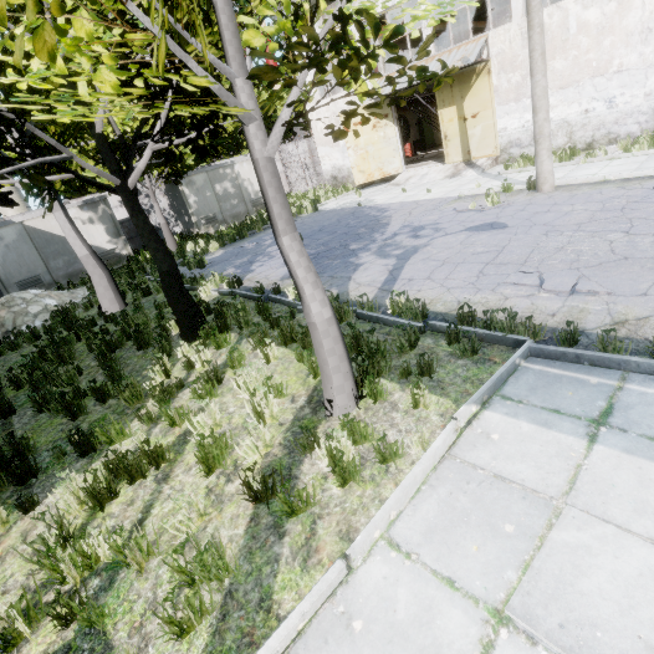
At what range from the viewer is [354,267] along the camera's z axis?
9.77m

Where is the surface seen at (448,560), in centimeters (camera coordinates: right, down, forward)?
(88, 168, 295)

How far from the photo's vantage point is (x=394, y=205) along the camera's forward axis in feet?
51.7

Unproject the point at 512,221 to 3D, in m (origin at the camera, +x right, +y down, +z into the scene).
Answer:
(4.65, -2.64, 9.67)

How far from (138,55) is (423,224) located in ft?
27.4

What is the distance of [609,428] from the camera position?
3.54 m

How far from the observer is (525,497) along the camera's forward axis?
10.5 ft

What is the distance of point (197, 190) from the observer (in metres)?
21.8

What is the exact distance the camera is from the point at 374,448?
12.4ft

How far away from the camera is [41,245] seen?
17.7 meters

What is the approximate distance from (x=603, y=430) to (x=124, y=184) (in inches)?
311

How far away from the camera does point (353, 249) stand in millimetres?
11390

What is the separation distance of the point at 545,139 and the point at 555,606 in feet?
38.7

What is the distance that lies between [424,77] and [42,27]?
2.61 meters

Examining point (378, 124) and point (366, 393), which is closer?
point (366, 393)

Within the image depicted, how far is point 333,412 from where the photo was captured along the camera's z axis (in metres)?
4.78

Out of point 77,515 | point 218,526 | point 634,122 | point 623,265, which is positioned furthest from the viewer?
point 634,122

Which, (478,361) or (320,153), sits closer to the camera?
(478,361)

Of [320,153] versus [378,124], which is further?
[320,153]

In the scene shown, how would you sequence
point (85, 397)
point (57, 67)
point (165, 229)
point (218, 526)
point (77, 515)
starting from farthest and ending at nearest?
point (165, 229) → point (85, 397) → point (77, 515) → point (218, 526) → point (57, 67)

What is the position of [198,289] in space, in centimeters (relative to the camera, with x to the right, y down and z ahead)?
(-377, -115, 1176)

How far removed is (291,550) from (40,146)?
25301mm

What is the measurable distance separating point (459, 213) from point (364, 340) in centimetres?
816
